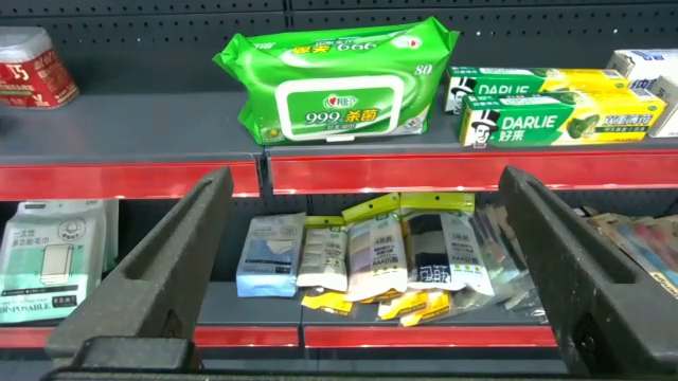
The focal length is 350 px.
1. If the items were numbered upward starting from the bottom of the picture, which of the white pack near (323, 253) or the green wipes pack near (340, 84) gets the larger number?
The green wipes pack
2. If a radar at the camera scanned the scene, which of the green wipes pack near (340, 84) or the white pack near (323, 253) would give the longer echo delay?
The white pack
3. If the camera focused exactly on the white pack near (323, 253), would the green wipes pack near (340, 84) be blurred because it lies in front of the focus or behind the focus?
In front of the focus
